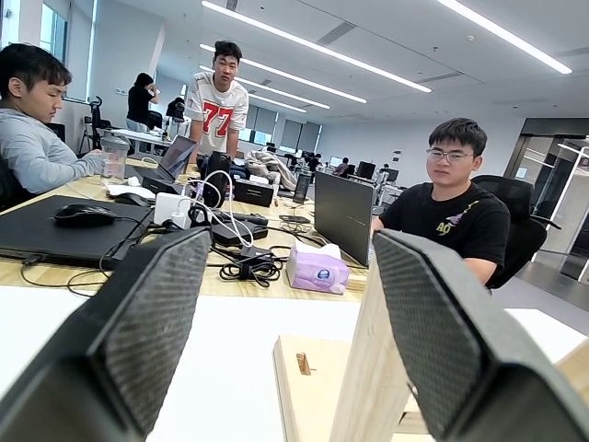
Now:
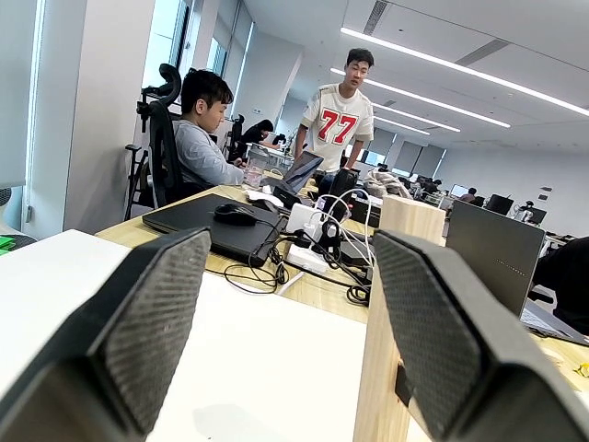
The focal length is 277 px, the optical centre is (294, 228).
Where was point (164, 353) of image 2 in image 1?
on the gripper
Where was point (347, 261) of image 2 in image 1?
[224, 242]
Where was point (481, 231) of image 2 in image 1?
[337, 196]
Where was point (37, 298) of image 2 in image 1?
out of view
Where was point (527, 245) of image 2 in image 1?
[365, 200]
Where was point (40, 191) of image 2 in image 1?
out of view
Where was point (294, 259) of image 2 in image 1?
hidden
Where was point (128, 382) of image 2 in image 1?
on the gripper
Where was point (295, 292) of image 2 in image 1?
hidden
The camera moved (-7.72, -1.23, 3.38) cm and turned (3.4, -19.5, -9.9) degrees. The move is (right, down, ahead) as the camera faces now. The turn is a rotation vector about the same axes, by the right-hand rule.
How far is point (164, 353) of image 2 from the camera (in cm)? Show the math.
Same point in image 1: it moves with the camera, so can't triangulate
Depth by eye ≈ 7.0 cm
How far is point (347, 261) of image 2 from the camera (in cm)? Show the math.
Same point in image 1: (224, 242)
Lens distortion: small
Without the rotation = (224, 242) rotated by (-3.4, 19.5, 9.9) degrees = (317, 254)
Disparity in x = 317 - 347 = -30 px
Pixels from centre = 317 - 294 = 23 px
Depth = (focal length * move right - pixels from centre * move ahead) / disparity = (277 * (-7.72) - 23 * 3.38) / (-30) = (-2138.44 - 77.74) / (-30) = -2216.18 / (-30) = 73.9 cm
